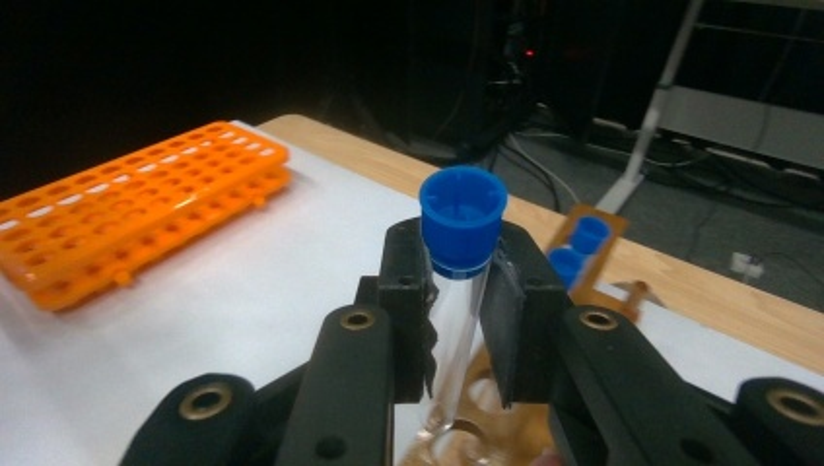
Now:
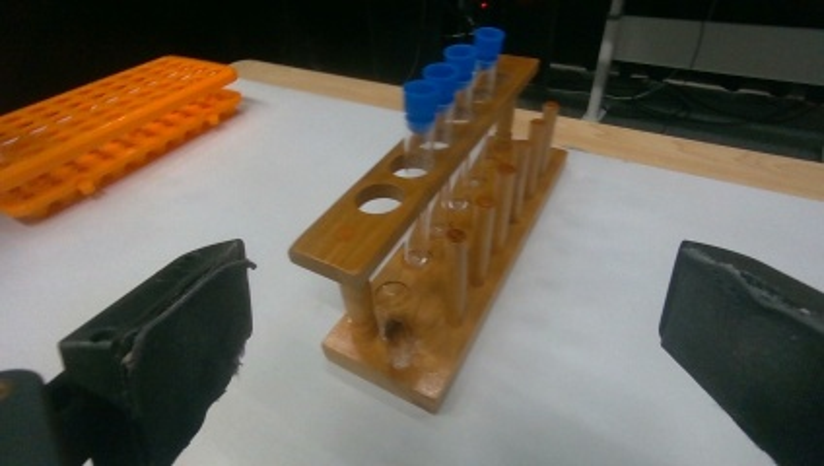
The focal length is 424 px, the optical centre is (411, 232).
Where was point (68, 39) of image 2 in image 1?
[124, 59]
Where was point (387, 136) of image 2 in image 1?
hidden
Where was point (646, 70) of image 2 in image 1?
[690, 139]
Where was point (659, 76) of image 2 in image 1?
[703, 145]
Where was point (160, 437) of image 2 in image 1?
on the gripper
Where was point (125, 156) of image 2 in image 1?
[167, 242]
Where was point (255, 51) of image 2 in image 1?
[299, 77]
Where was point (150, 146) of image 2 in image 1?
[194, 231]
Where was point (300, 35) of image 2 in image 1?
[345, 67]
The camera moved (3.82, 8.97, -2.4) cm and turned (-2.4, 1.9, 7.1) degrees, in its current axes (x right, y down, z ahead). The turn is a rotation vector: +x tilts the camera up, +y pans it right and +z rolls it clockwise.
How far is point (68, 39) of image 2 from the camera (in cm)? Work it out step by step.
Match in image 1: (124, 59)
Lens distortion: small
Without the rotation = (124, 59) rotated by (2.4, -1.9, -7.1) degrees = (77, 73)
Disparity in y = 73 − 39 = 34 px
Pixels from centre = 73 − 232 = -159 px
Depth = (focal length × move down − pixels from centre × move ahead) ÷ disparity = (424 × 8.97 − (-159) × (-2.4)) ÷ 34 = (3803.28 − 381.6) ÷ 34 = 3421.68 ÷ 34 = 100.6 cm
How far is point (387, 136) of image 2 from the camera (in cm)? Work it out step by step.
Match in image 1: hidden, so can't triangulate
Depth ≈ 41.0 cm
